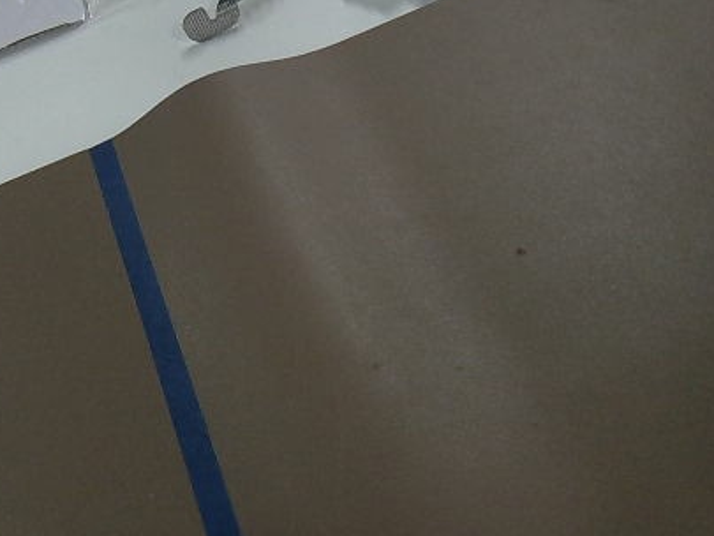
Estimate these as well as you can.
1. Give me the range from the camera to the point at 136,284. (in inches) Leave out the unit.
11.3
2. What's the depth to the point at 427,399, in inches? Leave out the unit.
10.0
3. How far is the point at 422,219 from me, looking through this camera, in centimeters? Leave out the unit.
28.6
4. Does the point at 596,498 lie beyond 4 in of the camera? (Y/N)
Y.
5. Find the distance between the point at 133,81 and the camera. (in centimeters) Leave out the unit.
47.6
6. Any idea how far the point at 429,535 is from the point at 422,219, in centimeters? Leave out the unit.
10.4
